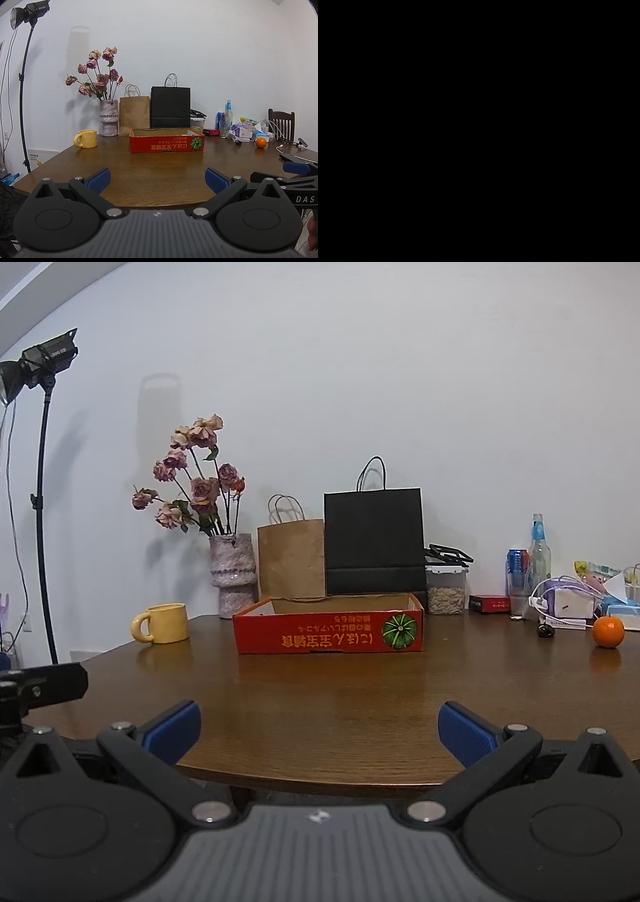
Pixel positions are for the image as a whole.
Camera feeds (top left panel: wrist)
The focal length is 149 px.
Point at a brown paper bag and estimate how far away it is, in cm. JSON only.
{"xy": [134, 115], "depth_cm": 97.2}
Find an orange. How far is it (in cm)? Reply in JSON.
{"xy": [260, 142], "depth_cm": 65.1}
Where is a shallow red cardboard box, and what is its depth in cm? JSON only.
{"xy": [167, 143], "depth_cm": 61.7}
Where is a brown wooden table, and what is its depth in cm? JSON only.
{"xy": [151, 169], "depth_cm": 45.1}
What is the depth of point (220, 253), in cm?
3.4
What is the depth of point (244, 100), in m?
1.073
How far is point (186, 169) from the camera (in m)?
0.445
